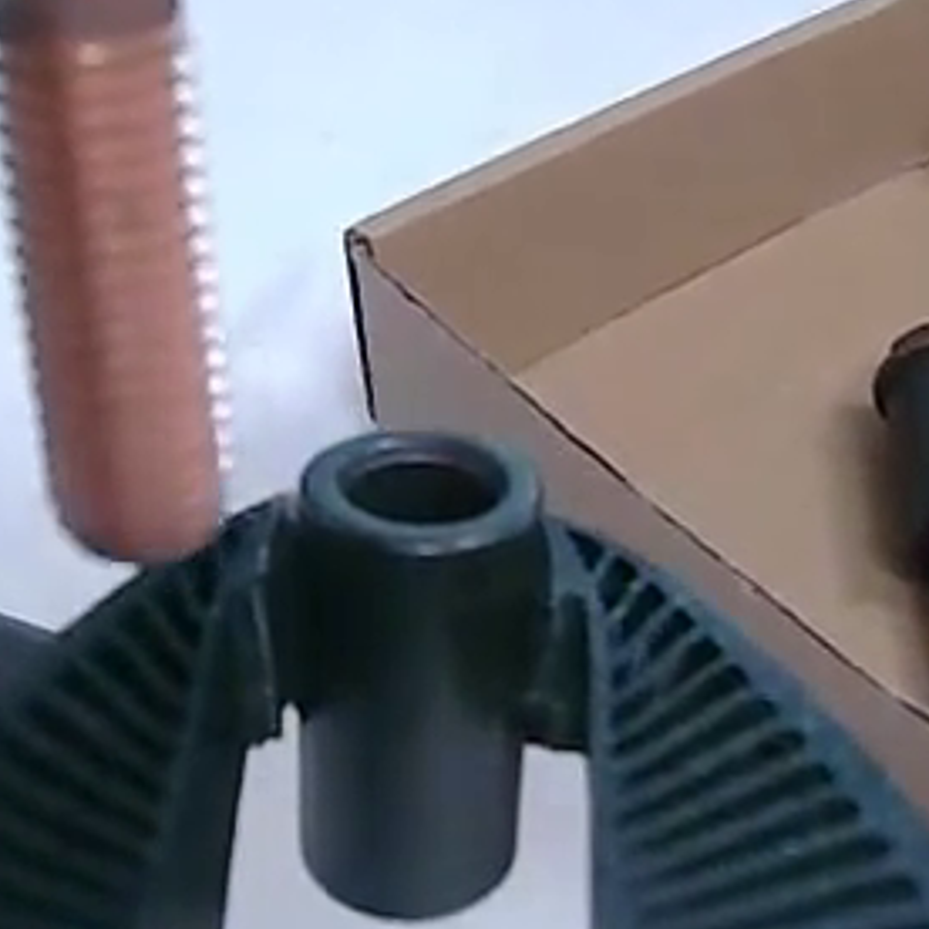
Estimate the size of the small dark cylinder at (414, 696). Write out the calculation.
Real size ≈ 3.9 cm
Opposite edges: (414, 435), (414, 917)
Size in the image = 917 - 435 = 482 px
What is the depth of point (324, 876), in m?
0.126
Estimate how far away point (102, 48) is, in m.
0.068
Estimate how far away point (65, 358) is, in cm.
7.4
